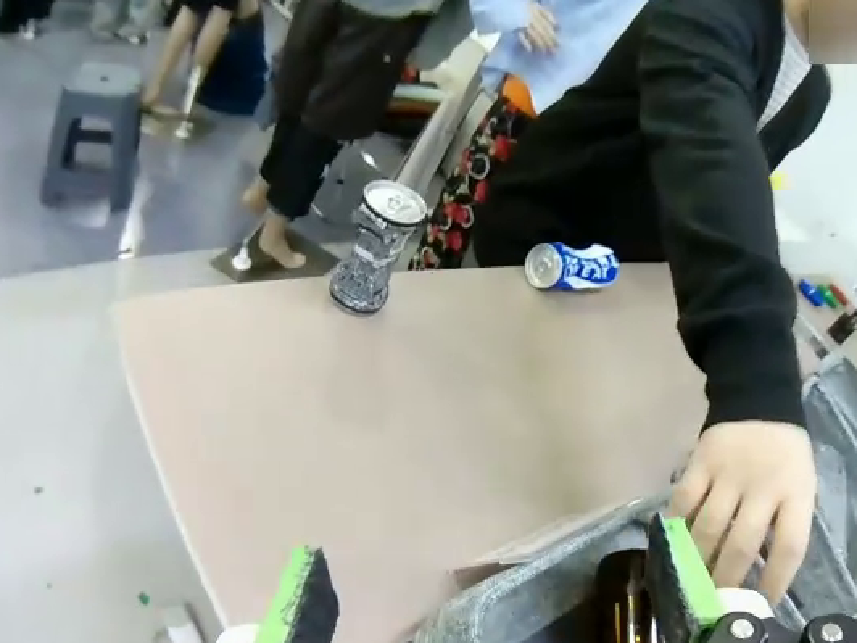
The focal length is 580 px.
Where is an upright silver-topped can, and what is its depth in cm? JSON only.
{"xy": [372, 248], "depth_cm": 45.8}
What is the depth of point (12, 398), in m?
1.101
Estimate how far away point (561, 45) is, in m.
1.011
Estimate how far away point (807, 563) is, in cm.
45.4
